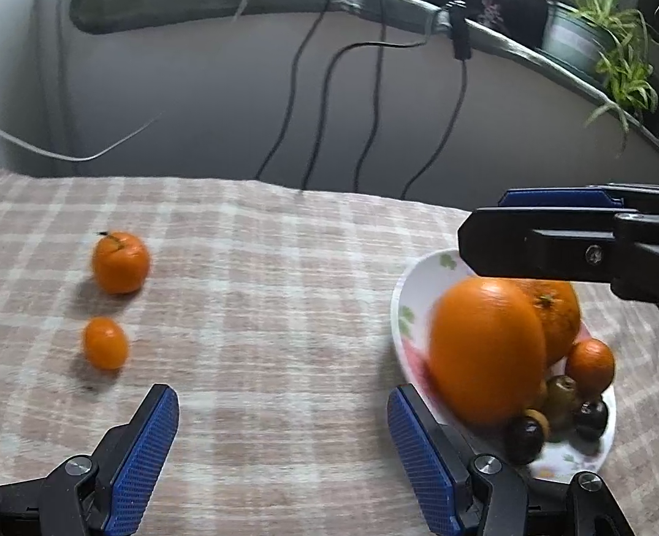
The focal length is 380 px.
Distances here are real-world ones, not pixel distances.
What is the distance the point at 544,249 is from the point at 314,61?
0.377 m

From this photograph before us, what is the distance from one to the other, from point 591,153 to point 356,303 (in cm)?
53.8

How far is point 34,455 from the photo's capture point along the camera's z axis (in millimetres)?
116

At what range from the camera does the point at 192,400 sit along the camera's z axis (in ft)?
0.549

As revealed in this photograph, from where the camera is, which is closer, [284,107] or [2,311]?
[2,311]

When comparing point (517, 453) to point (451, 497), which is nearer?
point (451, 497)

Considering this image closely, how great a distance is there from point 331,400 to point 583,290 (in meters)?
0.320

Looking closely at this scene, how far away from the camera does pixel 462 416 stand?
0.170 meters

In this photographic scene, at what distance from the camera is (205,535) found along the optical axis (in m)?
0.121

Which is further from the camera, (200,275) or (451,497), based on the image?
(200,275)

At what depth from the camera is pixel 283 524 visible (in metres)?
0.133

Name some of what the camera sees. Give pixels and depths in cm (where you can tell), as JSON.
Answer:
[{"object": "stemmed tangerine", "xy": [119, 262], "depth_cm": 18.8}, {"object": "potted plant", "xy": [591, 32]}, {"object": "checked cloth", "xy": [266, 314], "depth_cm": 21.9}, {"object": "floral white plate", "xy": [407, 308], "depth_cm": 21.1}, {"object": "small tangerine", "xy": [591, 366], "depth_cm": 18.7}, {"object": "smaller tangerine", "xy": [104, 343], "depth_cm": 15.8}]

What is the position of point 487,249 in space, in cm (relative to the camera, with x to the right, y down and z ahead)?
(4.3, -0.5, 9.6)

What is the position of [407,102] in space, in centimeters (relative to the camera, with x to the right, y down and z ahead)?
(10.0, -20.3, 42.8)

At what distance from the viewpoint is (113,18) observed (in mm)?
294

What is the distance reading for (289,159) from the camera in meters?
0.457

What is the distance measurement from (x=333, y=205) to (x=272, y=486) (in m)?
0.234

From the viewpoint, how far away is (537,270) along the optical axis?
8.7 cm
